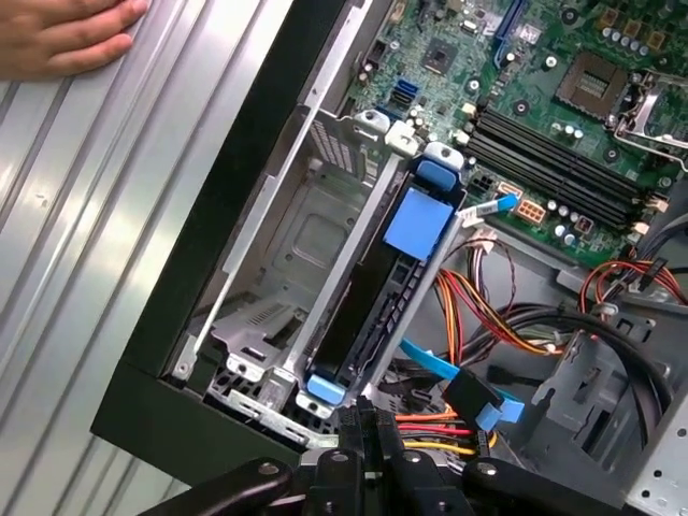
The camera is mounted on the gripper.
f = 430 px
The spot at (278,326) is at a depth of 26 cm.
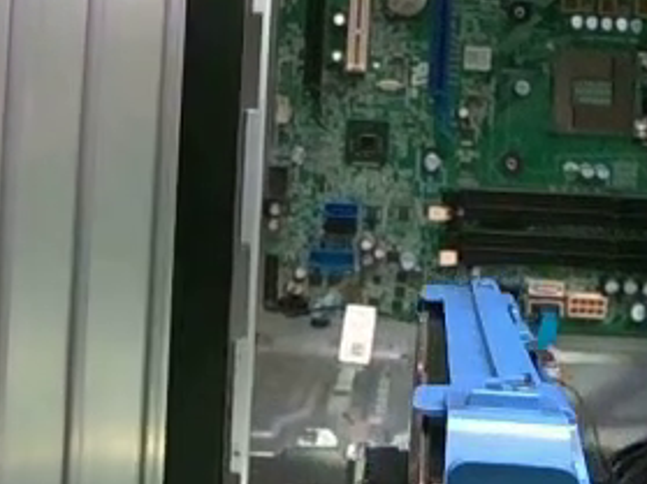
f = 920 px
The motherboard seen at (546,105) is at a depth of 44 cm.
